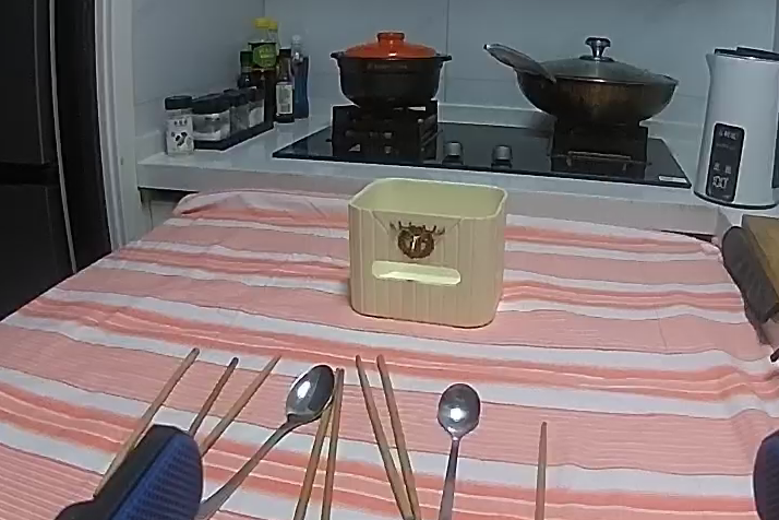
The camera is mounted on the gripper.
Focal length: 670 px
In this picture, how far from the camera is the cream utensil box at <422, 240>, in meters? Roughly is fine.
0.70 m
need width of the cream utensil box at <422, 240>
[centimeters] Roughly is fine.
17 cm
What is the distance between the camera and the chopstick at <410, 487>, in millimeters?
464 mm
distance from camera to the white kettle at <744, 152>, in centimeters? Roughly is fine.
97 cm
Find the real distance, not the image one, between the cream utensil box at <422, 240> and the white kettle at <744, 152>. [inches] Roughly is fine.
22 in
